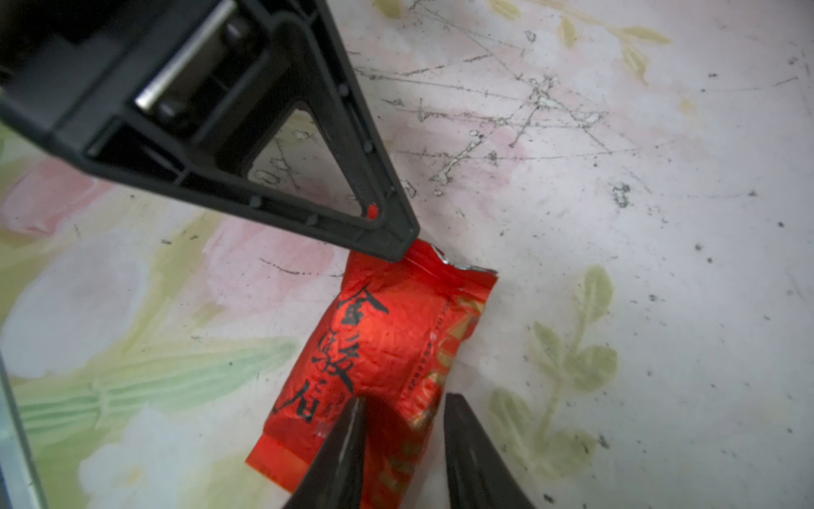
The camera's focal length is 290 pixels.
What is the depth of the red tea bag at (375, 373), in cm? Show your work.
True size ~ 4.9 cm
Edge pixels: (307, 342), (439, 403)
Size in the image = sqrt((439 - 307)**2 + (403 - 342)**2) = 145 px
Depth = focal length * true size / size in the image = 290 * 4.9 / 145 = 9.8 cm
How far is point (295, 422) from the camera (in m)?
0.095
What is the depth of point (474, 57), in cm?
17.6
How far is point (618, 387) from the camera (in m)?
0.115
